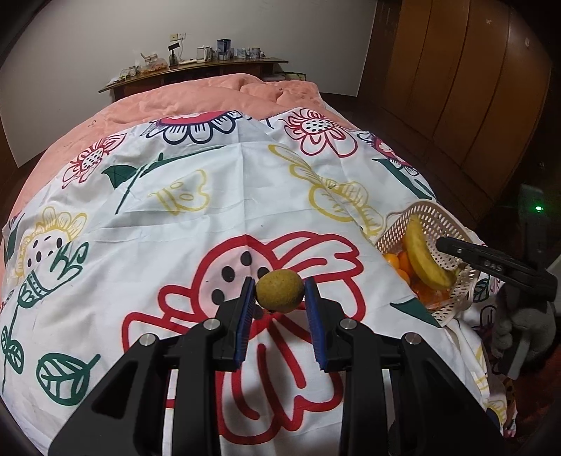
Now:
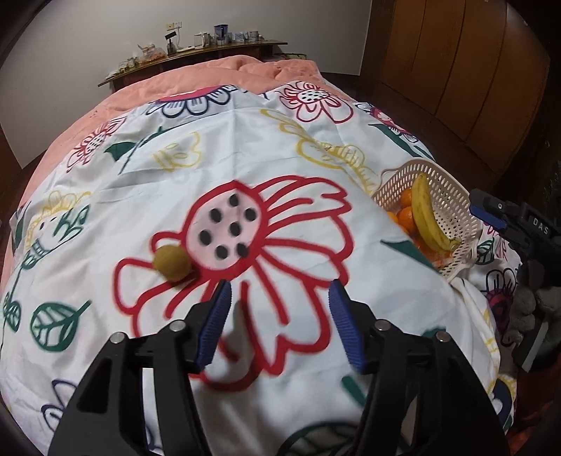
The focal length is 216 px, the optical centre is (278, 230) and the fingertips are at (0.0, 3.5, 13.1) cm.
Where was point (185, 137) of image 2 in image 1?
[190, 175]
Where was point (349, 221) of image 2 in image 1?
[361, 284]
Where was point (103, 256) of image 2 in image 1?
[109, 306]
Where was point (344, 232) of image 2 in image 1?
[357, 295]
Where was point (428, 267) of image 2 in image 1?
[431, 323]
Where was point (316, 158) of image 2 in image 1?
[328, 210]
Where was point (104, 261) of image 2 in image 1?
[111, 313]
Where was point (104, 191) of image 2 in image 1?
[104, 229]
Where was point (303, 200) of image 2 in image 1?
[317, 260]
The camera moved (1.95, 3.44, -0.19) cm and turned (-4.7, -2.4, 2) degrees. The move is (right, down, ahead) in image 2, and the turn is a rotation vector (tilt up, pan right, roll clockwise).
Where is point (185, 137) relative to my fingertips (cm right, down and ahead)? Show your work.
In image 1: (190, 175)
Lens distortion: too large to triangulate
Depth ≈ 22.4 cm
Right of the camera ≈ -11.1 cm
Down from the camera ≈ -11.0 cm
Offset = (right, down, depth) − fingertips = (-11.1, -11.0, 22.4) − (0.0, 3.5, 13.1) = (-11.1, -14.5, 9.3) cm
If I closed now, would that point be between the fingertips? no
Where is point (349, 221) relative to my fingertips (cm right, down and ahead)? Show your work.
In image 1: (361, 284)
Lens distortion: too large to triangulate
Depth ≈ 16.1 cm
Right of the camera ≈ 5.5 cm
Down from the camera ≈ -0.6 cm
Offset = (right, down, depth) − fingertips = (5.5, -0.6, 16.1) − (0.0, 3.5, 13.1) = (5.5, -4.1, 3.0) cm
If I closed now, would that point be between the fingertips? no
